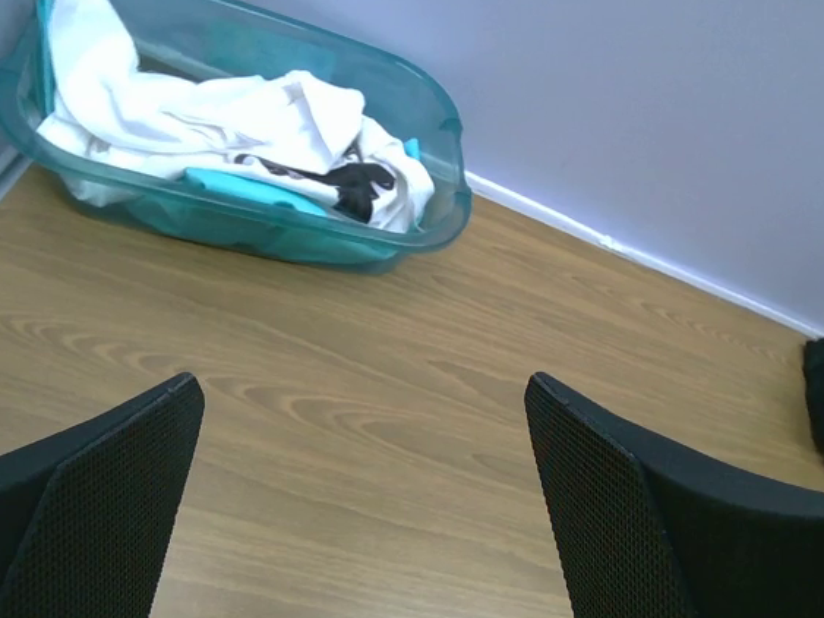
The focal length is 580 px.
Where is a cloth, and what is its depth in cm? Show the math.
Pixel: (294, 132)
Edges: (50, 47), (419, 215)
Apparent size = sqrt((419 - 50)**2 + (215 - 47)**2) = 405 px
True size ~ 31.8 cm
Distance = focal length * true size / apparent size = 580 * 31.8 / 405 = 45.5 cm
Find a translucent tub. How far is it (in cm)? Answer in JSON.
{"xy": [196, 34], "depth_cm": 53.7}
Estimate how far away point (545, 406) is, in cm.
13.6
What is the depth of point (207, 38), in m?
0.539
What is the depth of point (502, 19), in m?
0.521
